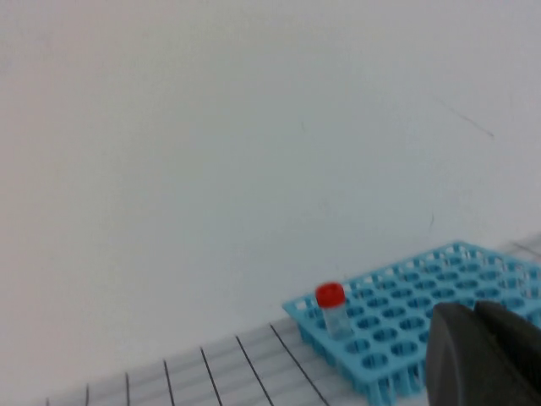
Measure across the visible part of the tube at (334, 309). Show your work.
Real span ≈ 2.4 cm
Edge pixels: (322, 312), (345, 307)
Apparent span = sqrt((345 - 322)^2 + (312 - 307)^2) = 24 px
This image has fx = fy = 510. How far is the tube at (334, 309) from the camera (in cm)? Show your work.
Depth = focal length * real span / apparent span = 510 * 2.4 / 24 = 51.0 cm
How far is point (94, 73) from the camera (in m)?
0.553
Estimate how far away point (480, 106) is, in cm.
72.6
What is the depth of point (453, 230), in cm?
76.6
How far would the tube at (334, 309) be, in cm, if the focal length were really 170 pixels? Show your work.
Depth = focal length * real span / apparent span = 170 * 2.4 / 24 = 17.0 cm
